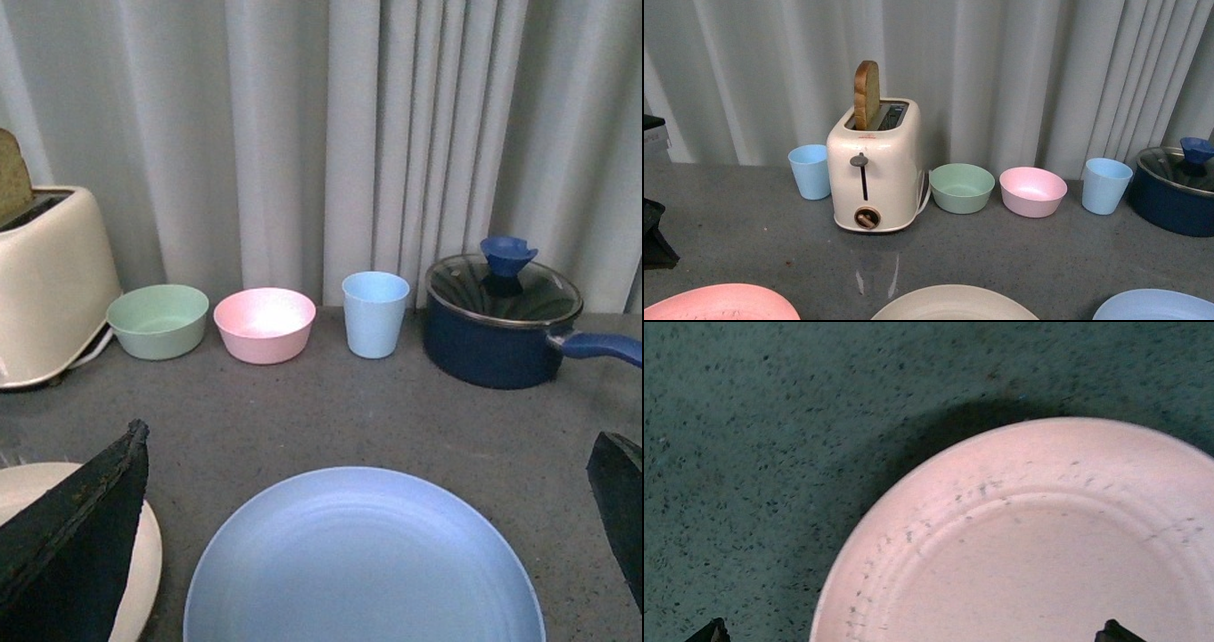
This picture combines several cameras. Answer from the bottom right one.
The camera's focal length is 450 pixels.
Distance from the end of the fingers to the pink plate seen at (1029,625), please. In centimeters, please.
about 13.6 centimeters

